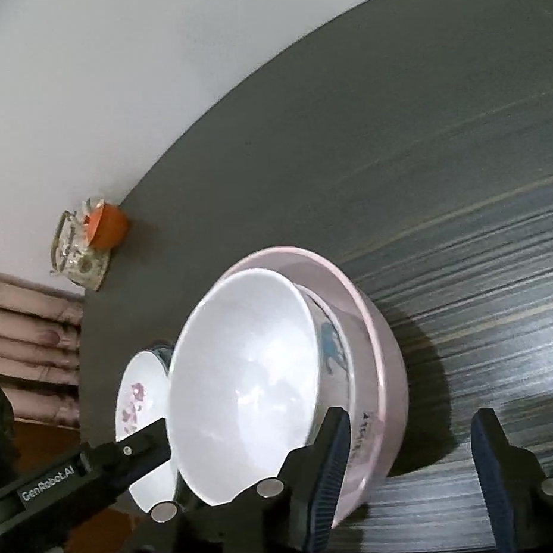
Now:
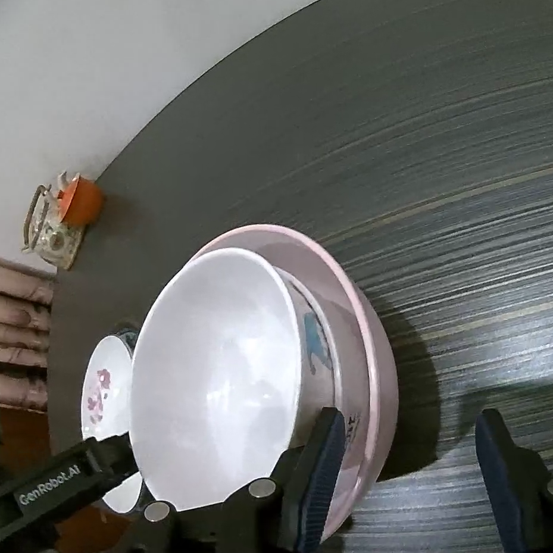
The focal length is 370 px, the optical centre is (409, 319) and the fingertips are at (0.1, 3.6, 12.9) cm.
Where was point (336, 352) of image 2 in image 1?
[350, 357]
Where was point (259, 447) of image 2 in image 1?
[284, 446]
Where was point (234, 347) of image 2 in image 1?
[261, 357]
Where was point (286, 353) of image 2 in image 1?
[306, 360]
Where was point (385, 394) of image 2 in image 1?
[394, 395]
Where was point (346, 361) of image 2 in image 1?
[359, 365]
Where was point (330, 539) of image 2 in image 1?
[346, 533]
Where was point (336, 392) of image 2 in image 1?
[350, 393]
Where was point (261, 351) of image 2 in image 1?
[285, 360]
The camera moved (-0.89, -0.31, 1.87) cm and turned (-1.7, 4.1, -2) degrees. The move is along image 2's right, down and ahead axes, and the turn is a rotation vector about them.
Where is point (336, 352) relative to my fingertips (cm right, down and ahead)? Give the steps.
In image 1: (350, 357)
Lens distortion: small
With the camera's turn undone = (350, 357) rotated by (1.7, -4.1, 2) degrees = (322, 344)
Shift in x = 322 - 336 = -14 px
Pixels from centre = 322 - 409 = -87 px
Depth = (focal length * move right - pixels from centre * move ahead) / shift = (370 * (-0.89) - (-87) * 1.87) / (-14) = (-329.3 - (-162.69)) / (-14) = -166.61 / (-14) = 11.9 cm
Right of the camera = (x - centre x) * depth / focal length = (336 - 409) * 11.9 / 370 = -2.3 cm
Down from the camera = (y - centre y) * depth / focal length = (352 - 319) * 11.9 / 370 = 1.1 cm
Offset = (right, down, depth) - fingertips = (-2.3, 1.1, 11.9) - (0.1, 3.6, 12.9) = (-2.4, -2.5, -1.0) cm
Between the fingers? no
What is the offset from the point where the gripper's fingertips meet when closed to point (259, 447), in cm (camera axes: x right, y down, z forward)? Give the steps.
In image 1: (284, 446)
Lens distortion: too large to triangulate
Depth ≈ 16.1 cm
Right of the camera ≈ -7.3 cm
Down from the camera ≈ 6.2 cm
Offset = (right, down, depth) - fingertips = (-7.3, 6.2, 16.1) - (0.1, 3.6, 12.9) = (-7.4, 2.6, 3.2) cm
Between the fingers? no
